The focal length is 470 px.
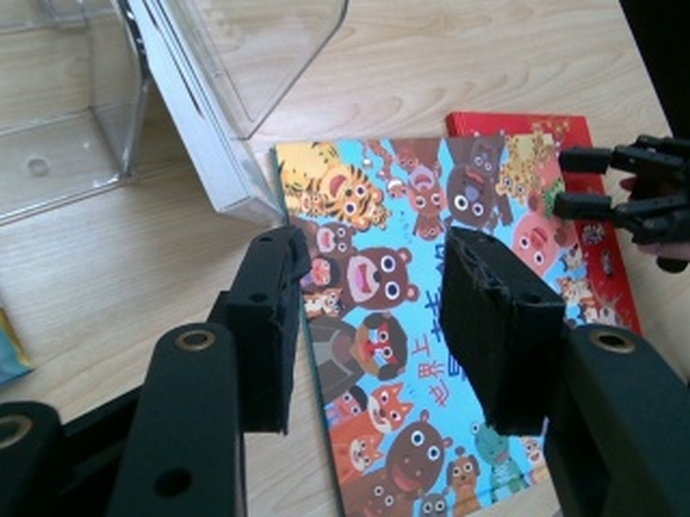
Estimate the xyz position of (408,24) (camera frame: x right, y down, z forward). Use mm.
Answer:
(53, -197, 396)

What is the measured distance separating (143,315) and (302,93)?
0.19m

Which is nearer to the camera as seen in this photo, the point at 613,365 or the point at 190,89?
the point at 613,365

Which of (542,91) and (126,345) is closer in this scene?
(126,345)

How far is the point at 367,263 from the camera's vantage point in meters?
0.32

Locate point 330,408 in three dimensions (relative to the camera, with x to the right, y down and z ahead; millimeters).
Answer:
(-9, 94, 294)

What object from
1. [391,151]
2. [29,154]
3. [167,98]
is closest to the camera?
[167,98]

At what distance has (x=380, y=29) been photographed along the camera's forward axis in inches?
14.96

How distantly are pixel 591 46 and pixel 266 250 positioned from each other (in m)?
0.56

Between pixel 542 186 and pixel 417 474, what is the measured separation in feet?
0.83

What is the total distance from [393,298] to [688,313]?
1.274 ft

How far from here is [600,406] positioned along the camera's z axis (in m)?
0.06

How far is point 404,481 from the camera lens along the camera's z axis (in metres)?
0.31

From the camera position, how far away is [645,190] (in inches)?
16.09

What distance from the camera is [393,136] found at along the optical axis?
0.37 metres

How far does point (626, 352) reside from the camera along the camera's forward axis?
0.229 feet

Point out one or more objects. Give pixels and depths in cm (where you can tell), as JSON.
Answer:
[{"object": "light blue cover", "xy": [397, 324], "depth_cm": 32.1}, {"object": "clear acrylic book stand", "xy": [31, 106]}]

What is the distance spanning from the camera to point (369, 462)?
0.30 meters
